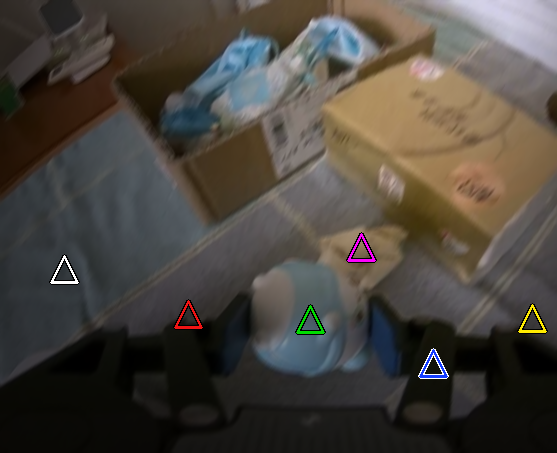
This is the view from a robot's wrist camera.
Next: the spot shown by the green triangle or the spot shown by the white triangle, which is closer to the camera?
the spot shown by the green triangle
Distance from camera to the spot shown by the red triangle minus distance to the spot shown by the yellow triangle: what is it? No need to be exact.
approximately 47 millimetres
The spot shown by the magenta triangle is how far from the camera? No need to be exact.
approximately 197 millimetres
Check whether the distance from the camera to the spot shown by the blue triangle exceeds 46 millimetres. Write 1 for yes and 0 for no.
1
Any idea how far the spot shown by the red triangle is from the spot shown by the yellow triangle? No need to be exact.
approximately 210 millimetres
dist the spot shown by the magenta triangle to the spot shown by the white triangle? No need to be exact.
approximately 227 millimetres
